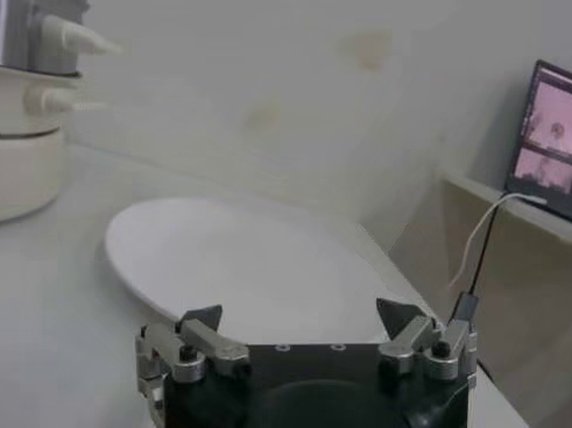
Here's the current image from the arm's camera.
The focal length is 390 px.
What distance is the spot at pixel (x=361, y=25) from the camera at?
0.711 meters
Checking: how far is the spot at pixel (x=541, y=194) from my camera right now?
0.740 meters
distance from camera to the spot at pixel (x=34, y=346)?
0.250 meters
